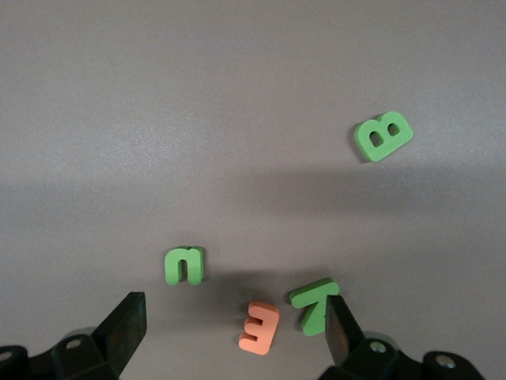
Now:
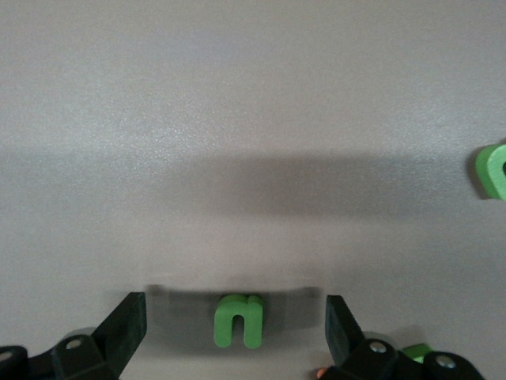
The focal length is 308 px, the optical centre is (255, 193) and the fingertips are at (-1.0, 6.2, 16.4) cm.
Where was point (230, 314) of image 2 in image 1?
[176, 259]
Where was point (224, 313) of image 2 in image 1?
[172, 258]
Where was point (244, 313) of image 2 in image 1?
[186, 257]
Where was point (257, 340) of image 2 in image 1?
[197, 277]
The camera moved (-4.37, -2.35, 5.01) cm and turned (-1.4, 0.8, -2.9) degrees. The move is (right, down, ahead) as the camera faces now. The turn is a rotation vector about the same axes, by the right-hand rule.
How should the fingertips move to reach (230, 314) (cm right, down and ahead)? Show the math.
In image 1: (176, 259)
Lens distortion: small
With the camera's turn undone = (176, 259) rotated by (1.4, -0.8, 2.9) degrees = (169, 247)
Shift in y = 247 - 314 = -67 px
Pixels from centre = 247 - 193 = 54 px
Depth = (focal length * move down - pixels from centre * move ahead) / shift = (308 * (-2.35) - 54 * 5.01) / (-67) = (-723.8 - 270.54) / (-67) = -994.34 / (-67) = 14.8 cm
Right of the camera = (x - centre x) * depth / focal length = (230 - 255) * 14.8 / 308 = -1.2 cm
Down from the camera = (y - centre y) * depth / focal length = (314 - 193) * 14.8 / 308 = 5.8 cm
Offset = (right, down, depth) - fingertips = (-1.2, 5.8, 14.8) - (-1.0, 6.2, 16.4) = (-0.2, -0.4, -1.6) cm
Between the fingers? yes
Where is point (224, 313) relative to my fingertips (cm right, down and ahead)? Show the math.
In image 1: (172, 258)
Lens distortion: small
With the camera's turn undone = (172, 258) rotated by (1.4, -0.8, 2.9) degrees = (165, 246)
Shift in y = 246 - 313 = -67 px
Pixels from centre = 246 - 193 = 53 px
Depth = (focal length * move down - pixels from centre * move ahead) / shift = (308 * (-2.35) - 53 * 5.01) / (-67) = (-723.8 - 265.53) / (-67) = -989.33 / (-67) = 14.8 cm
Right of the camera = (x - centre x) * depth / focal length = (224 - 255) * 14.8 / 308 = -1.5 cm
Down from the camera = (y - centre y) * depth / focal length = (313 - 193) * 14.8 / 308 = 5.8 cm
Offset = (right, down, depth) - fingertips = (-1.5, 5.8, 14.8) - (-1.0, 6.2, 16.4) = (-0.5, -0.4, -1.6) cm
Between the fingers? yes
